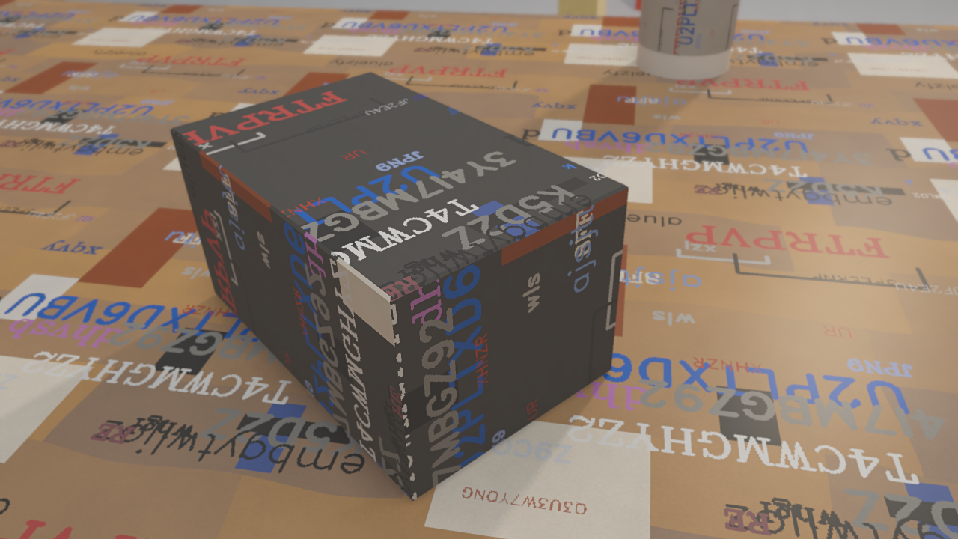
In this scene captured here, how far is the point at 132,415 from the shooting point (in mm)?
234

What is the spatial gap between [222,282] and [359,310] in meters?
0.112

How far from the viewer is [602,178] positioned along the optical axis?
210 mm

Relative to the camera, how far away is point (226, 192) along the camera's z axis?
0.745 feet

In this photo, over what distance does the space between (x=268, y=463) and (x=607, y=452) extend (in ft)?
0.323

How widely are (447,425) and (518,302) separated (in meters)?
0.038

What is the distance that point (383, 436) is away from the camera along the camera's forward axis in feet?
0.661

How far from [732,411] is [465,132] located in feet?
0.395

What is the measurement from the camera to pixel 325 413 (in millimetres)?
233

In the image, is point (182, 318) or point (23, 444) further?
point (182, 318)

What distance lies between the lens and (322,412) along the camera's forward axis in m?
0.233

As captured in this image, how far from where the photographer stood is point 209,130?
0.246 m

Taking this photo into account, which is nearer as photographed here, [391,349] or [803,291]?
[391,349]

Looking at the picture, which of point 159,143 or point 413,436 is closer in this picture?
point 413,436

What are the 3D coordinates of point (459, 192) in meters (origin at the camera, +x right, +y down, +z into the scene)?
(-0.005, -0.021, 0.206)

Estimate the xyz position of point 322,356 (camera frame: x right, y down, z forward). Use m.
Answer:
(-0.045, 0.025, 0.216)

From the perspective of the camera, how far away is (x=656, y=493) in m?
0.204

